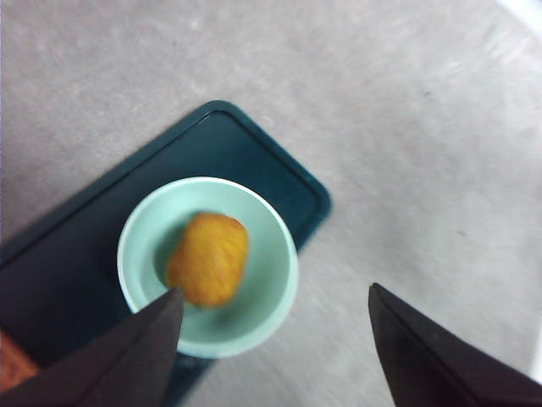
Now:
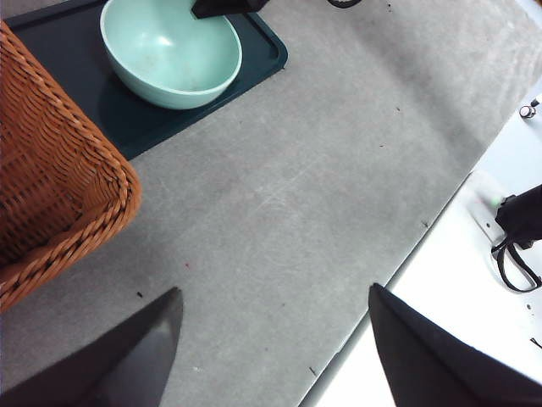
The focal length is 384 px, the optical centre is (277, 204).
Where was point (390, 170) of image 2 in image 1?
[469, 324]
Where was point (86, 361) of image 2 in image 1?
on the gripper
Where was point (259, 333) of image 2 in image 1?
out of view
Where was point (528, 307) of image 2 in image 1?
out of view
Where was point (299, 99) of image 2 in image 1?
[352, 255]
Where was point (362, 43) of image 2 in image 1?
[408, 154]
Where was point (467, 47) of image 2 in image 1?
[517, 123]
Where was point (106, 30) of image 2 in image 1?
[123, 277]
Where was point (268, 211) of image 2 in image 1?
out of view
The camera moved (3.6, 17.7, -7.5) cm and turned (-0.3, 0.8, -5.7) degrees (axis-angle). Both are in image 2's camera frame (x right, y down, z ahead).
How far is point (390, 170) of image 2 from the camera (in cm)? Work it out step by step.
Match in image 1: (469, 324)
Lens distortion: small
Without the rotation = (469, 324) rotated by (0.3, -0.8, 5.7) degrees = (449, 339)
Shift in y = 339 − 170 = 169 px
Pixels from centre = 339 − 204 = 135 px
Depth = (focal length × move down − pixels from centre × move ahead) ÷ shift = (384 × 17.7 − 135 × (-7.5)) ÷ 169 = (6796.8 − (-1012.5)) ÷ 169 = 7809.3 ÷ 169 = 46.2 cm
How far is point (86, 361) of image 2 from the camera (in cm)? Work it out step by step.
Match in image 1: it moves with the camera, so can't triangulate
Estimated depth ≈ 8.0 cm
